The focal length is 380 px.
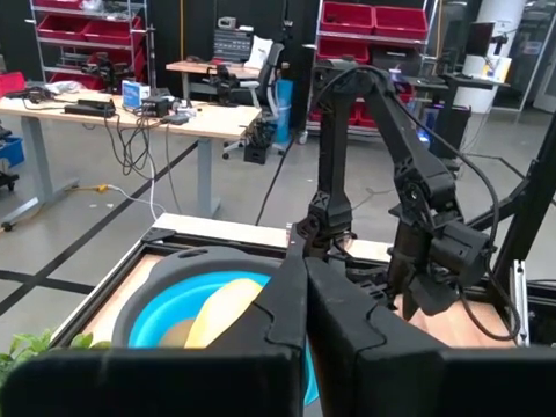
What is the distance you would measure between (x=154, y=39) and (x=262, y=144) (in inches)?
126.04

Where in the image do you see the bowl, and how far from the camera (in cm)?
[158,307], 35.9 cm

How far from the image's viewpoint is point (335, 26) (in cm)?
440.2

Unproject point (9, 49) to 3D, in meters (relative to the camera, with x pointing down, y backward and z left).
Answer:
(-2.076, -4.784, 3.498)

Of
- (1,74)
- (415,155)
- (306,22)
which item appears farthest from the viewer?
(306,22)

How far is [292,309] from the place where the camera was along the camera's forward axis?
0.073 meters

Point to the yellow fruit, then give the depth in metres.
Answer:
(221, 315), 0.294 metres

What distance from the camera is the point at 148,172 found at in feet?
11.120

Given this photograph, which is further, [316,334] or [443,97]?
[443,97]

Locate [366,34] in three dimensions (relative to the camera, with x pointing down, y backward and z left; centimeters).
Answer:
(-201.4, -434.9, -102.0)

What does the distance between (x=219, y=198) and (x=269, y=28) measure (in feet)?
8.721

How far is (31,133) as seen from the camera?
8.375 feet

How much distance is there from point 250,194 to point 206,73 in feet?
6.025

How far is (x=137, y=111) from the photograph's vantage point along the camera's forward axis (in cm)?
218.7

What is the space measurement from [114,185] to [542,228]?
3.567 metres

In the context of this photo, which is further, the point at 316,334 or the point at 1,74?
the point at 1,74

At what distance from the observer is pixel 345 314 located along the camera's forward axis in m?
0.071

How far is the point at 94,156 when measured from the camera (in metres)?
3.669

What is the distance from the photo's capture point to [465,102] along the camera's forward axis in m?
4.046
